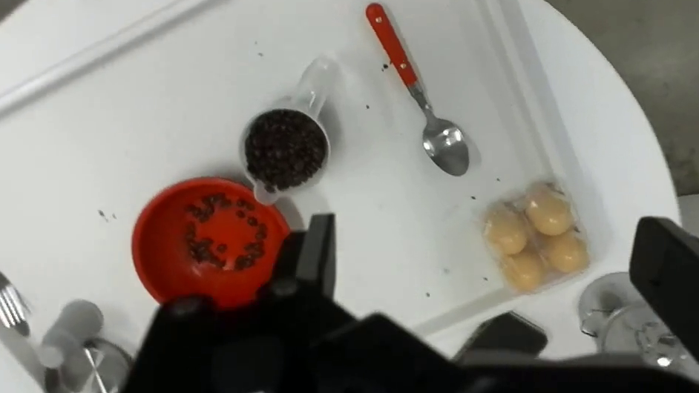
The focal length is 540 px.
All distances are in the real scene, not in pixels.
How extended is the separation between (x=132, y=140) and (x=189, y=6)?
157 mm

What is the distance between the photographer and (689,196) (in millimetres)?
1379

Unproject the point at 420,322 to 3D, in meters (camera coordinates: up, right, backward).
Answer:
(-0.152, 0.085, -0.655)

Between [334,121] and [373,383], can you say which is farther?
[334,121]

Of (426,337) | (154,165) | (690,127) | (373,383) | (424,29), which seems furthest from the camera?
(690,127)

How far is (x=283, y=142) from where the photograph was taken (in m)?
0.510

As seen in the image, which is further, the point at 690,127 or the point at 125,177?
the point at 690,127

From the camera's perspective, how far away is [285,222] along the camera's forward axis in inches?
23.11

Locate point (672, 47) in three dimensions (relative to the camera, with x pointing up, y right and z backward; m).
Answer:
(0.356, 0.769, -1.245)

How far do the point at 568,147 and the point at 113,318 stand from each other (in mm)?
551

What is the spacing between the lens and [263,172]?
0.520 m

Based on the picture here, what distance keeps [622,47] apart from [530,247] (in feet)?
3.024

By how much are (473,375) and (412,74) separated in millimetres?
473

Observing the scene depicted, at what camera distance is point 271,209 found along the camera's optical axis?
585 millimetres

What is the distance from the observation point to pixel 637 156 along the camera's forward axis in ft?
1.879

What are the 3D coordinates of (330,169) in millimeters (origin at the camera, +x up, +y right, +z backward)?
(29, -20, -581)

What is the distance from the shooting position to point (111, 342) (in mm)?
671

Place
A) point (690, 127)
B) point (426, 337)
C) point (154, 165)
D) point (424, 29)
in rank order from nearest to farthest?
point (424, 29), point (154, 165), point (426, 337), point (690, 127)

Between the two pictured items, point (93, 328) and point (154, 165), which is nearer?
point (154, 165)

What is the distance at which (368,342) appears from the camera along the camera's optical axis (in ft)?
0.301

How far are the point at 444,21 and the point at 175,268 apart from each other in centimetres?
39.6

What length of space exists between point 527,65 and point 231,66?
0.969 ft

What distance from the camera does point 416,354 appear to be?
89 mm
